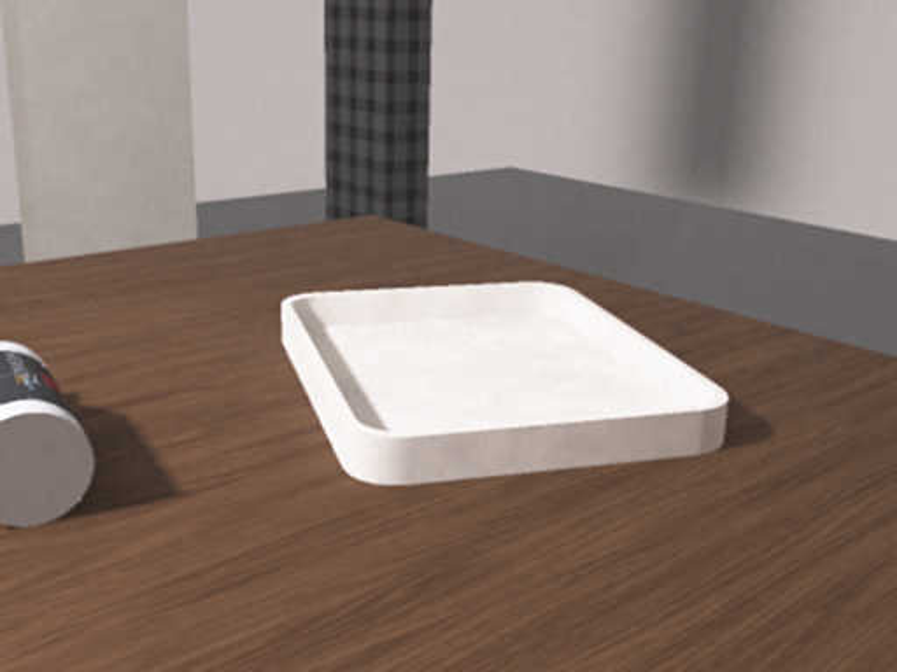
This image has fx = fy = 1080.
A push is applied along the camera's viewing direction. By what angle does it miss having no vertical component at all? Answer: ~18 degrees
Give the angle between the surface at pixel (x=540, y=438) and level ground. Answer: ~90 degrees
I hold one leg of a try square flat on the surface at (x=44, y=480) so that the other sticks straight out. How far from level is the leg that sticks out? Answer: ~0 degrees
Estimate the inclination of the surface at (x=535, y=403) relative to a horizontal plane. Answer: ~0 degrees
